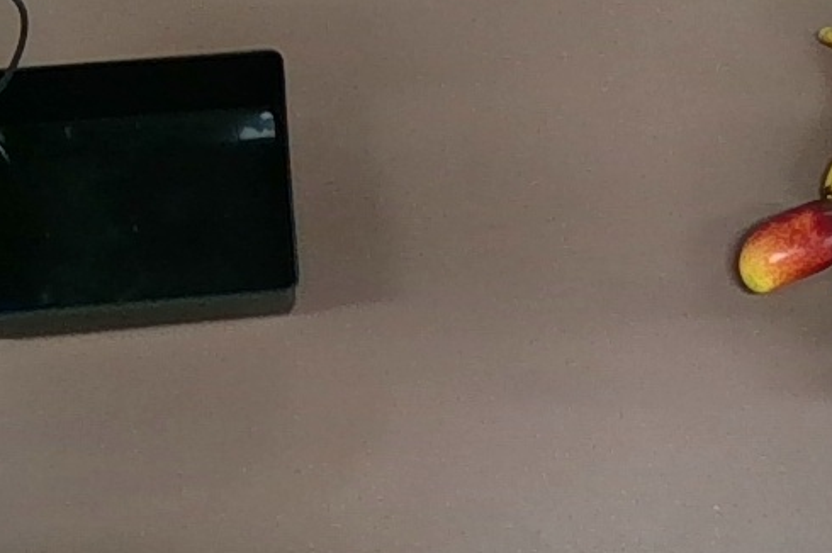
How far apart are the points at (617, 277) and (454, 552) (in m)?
0.306
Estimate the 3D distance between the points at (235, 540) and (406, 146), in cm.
41.6
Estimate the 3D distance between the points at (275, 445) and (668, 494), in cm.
36.6
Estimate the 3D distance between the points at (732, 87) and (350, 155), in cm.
40.5
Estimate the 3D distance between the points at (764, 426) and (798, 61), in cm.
38.6
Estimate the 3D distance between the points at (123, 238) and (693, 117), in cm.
59.1
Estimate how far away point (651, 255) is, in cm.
109.6
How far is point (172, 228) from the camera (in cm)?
109.6
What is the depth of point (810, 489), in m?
1.021
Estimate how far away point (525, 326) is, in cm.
107.4
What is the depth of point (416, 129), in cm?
113.9
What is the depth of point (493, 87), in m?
1.157
